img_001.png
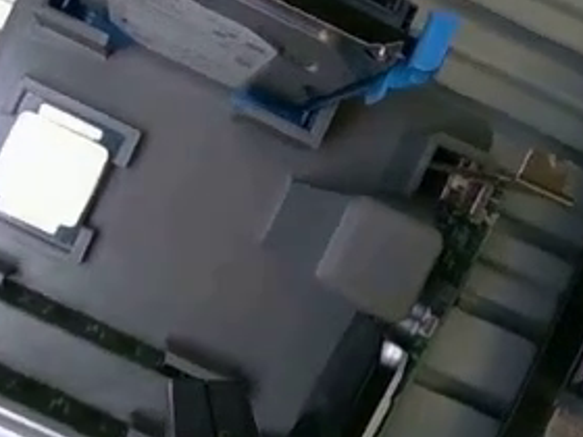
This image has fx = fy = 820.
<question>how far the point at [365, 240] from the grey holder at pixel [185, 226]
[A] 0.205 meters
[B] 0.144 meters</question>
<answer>[B]</answer>
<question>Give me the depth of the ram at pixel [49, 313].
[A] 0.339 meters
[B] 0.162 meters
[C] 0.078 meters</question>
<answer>[A]</answer>
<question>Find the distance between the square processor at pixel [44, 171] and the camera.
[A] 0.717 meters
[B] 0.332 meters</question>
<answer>[B]</answer>
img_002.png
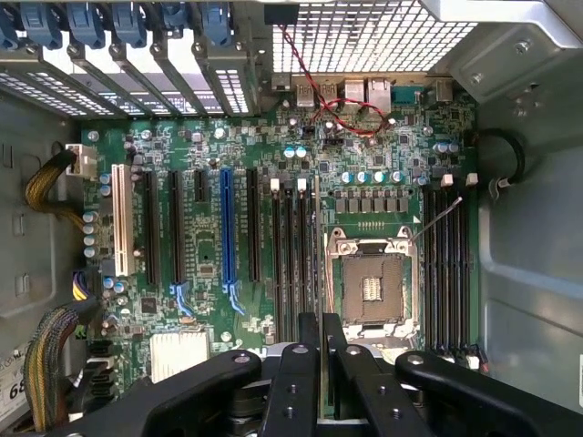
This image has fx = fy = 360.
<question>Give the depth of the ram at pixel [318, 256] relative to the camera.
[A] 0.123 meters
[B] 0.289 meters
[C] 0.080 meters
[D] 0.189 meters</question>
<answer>[B]</answer>
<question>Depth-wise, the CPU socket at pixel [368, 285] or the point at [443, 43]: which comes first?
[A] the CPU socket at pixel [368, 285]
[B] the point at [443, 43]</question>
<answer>[B]</answer>
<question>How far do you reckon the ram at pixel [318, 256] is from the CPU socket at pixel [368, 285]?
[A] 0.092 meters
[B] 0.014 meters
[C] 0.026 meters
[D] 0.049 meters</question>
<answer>[D]</answer>
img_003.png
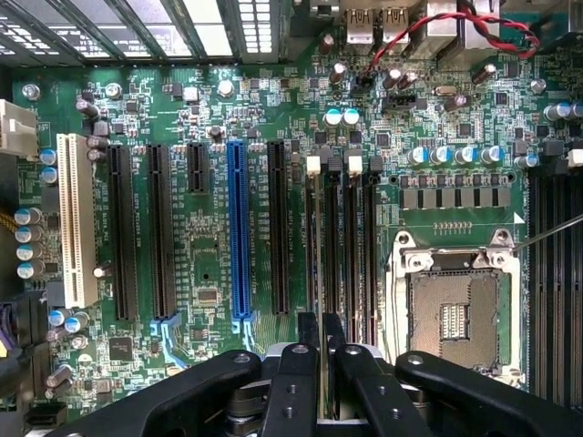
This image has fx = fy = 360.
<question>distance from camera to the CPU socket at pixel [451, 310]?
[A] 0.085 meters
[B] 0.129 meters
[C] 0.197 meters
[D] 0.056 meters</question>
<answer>[C]</answer>
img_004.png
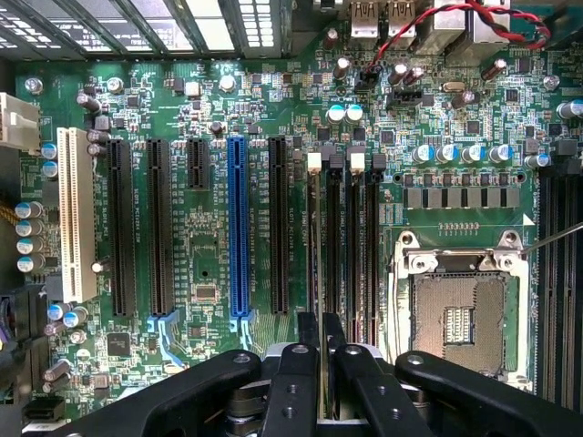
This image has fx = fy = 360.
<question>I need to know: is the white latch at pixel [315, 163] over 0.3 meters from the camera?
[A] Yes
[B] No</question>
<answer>[B]</answer>
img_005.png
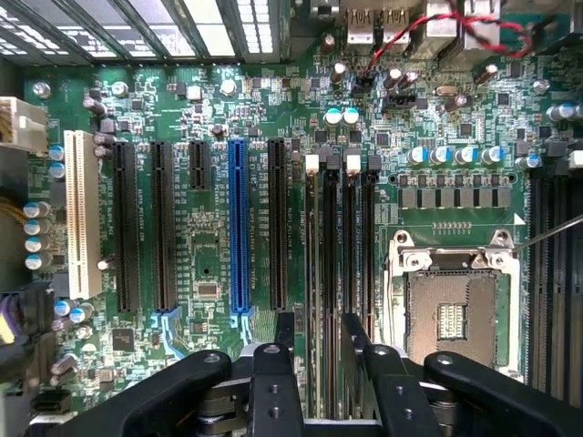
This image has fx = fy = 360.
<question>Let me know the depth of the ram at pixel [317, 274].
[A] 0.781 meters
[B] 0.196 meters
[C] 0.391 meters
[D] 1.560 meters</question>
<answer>[B]</answer>
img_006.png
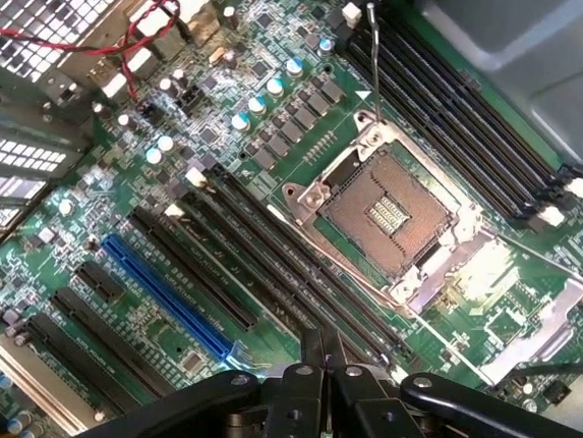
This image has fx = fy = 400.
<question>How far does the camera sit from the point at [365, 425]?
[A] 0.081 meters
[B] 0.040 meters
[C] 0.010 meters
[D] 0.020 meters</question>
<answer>[A]</answer>
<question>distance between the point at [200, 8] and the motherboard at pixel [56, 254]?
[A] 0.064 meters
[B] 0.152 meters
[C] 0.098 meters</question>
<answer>[B]</answer>
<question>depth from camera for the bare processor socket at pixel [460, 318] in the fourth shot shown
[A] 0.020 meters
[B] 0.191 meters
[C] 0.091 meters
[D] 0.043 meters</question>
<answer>[B]</answer>
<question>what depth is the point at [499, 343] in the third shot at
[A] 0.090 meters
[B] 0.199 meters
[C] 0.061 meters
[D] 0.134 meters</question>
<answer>[B]</answer>
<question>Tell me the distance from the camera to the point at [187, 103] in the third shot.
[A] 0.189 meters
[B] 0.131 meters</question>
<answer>[A]</answer>
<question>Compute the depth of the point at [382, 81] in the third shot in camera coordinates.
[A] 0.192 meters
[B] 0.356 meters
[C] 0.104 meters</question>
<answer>[A]</answer>
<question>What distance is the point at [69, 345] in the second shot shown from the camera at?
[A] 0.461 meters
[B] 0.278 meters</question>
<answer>[B]</answer>
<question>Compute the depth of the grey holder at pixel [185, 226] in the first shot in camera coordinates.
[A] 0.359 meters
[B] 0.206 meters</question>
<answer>[A]</answer>
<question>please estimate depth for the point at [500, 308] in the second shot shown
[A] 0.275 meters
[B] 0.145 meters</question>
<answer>[A]</answer>
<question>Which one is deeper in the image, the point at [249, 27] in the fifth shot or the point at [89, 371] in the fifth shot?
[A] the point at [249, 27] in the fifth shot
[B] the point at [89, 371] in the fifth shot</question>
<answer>[B]</answer>
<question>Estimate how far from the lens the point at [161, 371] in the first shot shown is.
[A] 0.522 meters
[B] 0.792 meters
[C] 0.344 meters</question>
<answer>[C]</answer>
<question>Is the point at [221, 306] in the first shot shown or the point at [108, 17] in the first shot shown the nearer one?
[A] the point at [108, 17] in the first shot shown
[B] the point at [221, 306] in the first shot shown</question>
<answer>[A]</answer>
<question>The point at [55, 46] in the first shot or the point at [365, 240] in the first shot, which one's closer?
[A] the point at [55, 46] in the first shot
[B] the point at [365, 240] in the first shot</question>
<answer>[B]</answer>
